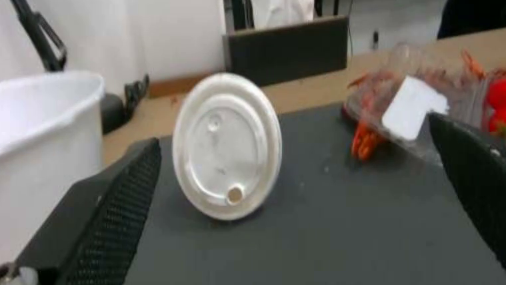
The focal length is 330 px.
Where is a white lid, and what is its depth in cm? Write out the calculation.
Location: (227, 136)
Edge pixels: (173, 146), (281, 146)
Apparent size = 281 − 173 = 108 px
Physical size ≈ 8.2 cm
Distance = focal length × physical size / apparent size = 330 × 8.2 / 108 = 25.1 cm
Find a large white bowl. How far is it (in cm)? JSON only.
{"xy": [25, 136], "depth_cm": 19.1}
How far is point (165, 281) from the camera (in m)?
0.218
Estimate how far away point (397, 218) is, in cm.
24.6
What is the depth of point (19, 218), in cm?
19.9
